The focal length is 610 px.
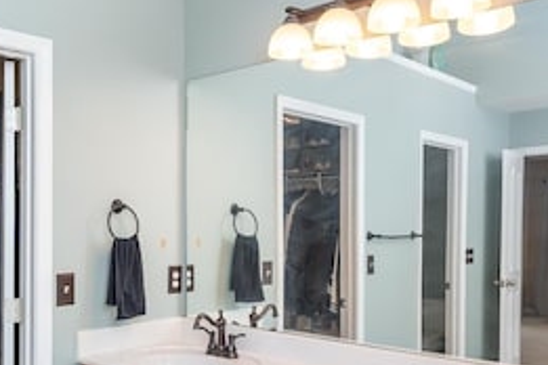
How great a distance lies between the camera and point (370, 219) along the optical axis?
238cm

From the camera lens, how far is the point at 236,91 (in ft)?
8.57

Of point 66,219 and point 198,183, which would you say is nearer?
point 66,219

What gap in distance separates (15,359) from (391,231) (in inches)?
59.7

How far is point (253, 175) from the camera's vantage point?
262 centimetres

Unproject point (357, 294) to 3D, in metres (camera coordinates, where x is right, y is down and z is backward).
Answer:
(0.30, 0.43, -2.33)

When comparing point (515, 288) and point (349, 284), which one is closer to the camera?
point (515, 288)

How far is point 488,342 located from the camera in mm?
1963

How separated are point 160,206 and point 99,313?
1.74 feet

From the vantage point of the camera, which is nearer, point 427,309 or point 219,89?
point 427,309

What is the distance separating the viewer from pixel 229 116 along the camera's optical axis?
8.65 ft

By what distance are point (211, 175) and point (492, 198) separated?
46.0 inches

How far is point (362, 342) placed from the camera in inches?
87.0

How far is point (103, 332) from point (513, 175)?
5.19 ft

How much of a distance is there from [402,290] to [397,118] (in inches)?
24.3

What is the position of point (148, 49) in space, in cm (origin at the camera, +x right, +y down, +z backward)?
(-55, -56, -257)

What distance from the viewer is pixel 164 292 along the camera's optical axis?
2.60 meters

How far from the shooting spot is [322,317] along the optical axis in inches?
93.2

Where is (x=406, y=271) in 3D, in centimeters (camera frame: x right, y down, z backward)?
(46, 32, -224)

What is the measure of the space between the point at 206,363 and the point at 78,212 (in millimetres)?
797

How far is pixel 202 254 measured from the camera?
2676 millimetres
